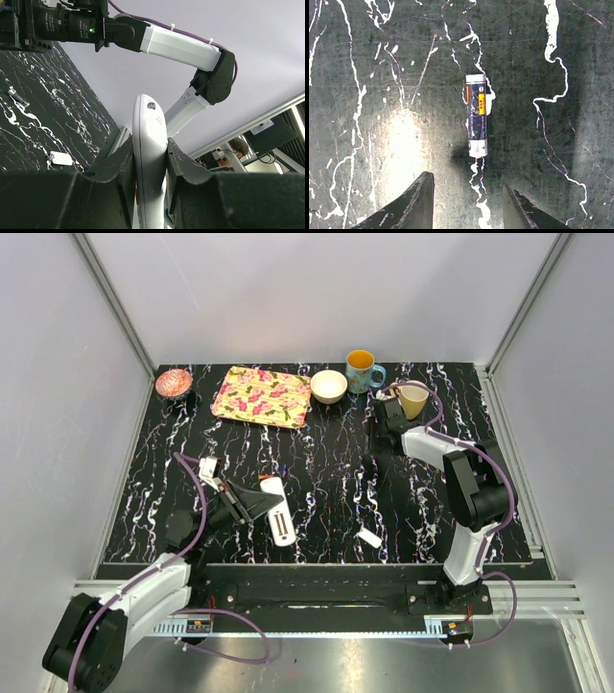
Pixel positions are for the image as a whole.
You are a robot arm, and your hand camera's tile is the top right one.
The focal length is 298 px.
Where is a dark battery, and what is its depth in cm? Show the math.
Pixel: (477, 116)
Edges: (475, 74), (477, 158)
Apparent size = sqrt((477 - 475)^2 + (158 - 74)^2) = 84 px
True size: about 4.5 cm
Depth = focal length * true size / apparent size = 298 * 4.5 / 84 = 16.0 cm
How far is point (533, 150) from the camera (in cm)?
16.0
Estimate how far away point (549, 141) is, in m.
0.16
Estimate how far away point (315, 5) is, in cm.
15.7
